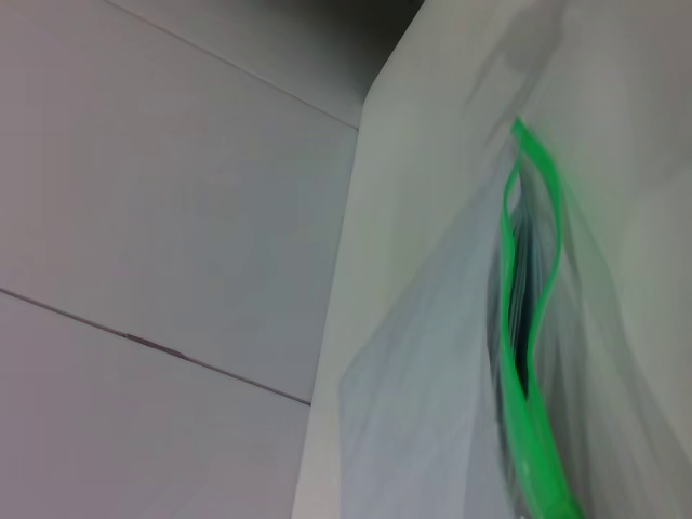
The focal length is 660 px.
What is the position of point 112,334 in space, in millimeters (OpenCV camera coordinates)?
(-177, 57, 521)

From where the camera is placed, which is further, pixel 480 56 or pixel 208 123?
pixel 208 123

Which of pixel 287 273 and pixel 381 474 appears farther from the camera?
pixel 287 273

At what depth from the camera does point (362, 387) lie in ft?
1.54

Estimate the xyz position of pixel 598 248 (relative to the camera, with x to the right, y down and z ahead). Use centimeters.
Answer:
(10.6, -0.6, 27.2)

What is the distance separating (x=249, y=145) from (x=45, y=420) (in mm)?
350

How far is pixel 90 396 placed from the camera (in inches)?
19.22

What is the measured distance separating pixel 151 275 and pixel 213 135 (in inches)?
7.41

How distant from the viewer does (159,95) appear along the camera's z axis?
26.74 inches

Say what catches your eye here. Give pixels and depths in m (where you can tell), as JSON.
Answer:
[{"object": "zipper", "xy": [529, 411]}, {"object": "bag", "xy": [434, 390], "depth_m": 0.364}]

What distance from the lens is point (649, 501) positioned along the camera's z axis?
0.21m

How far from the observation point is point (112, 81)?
66.1 cm

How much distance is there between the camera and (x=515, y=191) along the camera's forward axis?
351 mm

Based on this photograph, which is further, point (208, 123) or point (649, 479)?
point (208, 123)

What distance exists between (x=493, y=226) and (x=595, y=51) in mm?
100

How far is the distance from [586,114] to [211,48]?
535 mm

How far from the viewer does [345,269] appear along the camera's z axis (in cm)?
62.4

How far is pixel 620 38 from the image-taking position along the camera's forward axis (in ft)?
1.02
